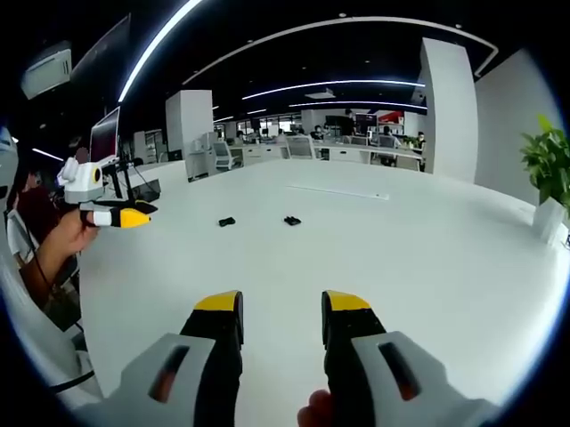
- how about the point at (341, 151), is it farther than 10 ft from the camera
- nope
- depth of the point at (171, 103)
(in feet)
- 12.6 ft
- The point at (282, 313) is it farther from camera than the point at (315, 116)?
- nope
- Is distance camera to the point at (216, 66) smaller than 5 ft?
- nope
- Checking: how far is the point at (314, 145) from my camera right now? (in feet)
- 8.3 ft
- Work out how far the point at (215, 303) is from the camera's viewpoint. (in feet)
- 0.3 ft
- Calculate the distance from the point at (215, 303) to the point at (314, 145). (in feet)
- 8.8 ft
